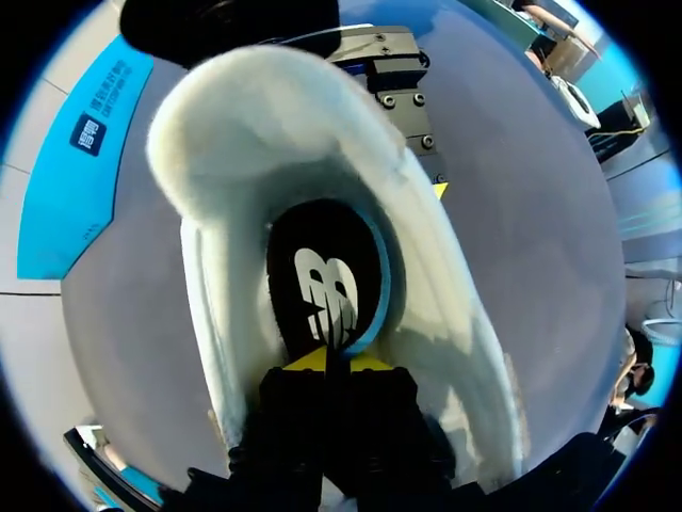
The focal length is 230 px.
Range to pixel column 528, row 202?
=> Roughly 13.2 centimeters from the viewpoint.
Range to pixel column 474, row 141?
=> Roughly 13.9 centimeters from the viewpoint.
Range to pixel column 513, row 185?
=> Roughly 13.4 centimeters from the viewpoint.
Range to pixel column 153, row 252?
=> Roughly 15.0 centimeters from the viewpoint.
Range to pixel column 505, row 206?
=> Roughly 13.4 centimeters from the viewpoint.
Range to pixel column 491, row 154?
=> Roughly 13.7 centimeters from the viewpoint.
